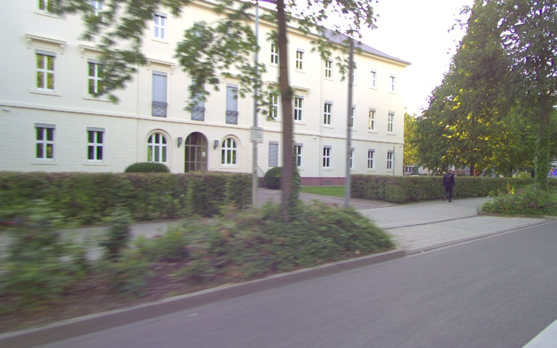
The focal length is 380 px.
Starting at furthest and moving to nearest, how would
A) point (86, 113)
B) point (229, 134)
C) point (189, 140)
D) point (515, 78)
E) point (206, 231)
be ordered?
point (229, 134)
point (189, 140)
point (86, 113)
point (515, 78)
point (206, 231)

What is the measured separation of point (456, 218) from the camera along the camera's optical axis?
1288cm

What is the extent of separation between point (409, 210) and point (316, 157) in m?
19.3

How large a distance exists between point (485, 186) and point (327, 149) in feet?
50.5

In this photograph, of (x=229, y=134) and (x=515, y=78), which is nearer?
(x=515, y=78)

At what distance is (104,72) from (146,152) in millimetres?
20667

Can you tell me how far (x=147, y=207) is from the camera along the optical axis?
10595mm

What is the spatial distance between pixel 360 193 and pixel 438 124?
1297cm

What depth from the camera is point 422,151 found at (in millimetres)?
33031

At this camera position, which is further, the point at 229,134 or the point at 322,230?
the point at 229,134

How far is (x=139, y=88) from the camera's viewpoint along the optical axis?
2543 centimetres

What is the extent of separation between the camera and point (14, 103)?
21.5 meters

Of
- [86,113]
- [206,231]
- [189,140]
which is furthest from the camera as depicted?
[189,140]

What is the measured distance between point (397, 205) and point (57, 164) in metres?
19.4

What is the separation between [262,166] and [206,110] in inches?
248

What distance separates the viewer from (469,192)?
22.1 metres

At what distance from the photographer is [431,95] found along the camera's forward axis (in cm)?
3069

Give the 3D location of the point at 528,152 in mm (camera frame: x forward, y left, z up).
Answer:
(28375, -19376, 1564)

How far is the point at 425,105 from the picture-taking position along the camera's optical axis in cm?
3233

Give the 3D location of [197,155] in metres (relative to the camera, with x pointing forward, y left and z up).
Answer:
(30.72, 6.52, 1.42)

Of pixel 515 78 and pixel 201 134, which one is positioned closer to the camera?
pixel 515 78

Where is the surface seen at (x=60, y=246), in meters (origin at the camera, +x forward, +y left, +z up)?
(7.01, 3.95, -1.28)

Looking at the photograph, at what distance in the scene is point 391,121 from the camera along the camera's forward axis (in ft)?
133
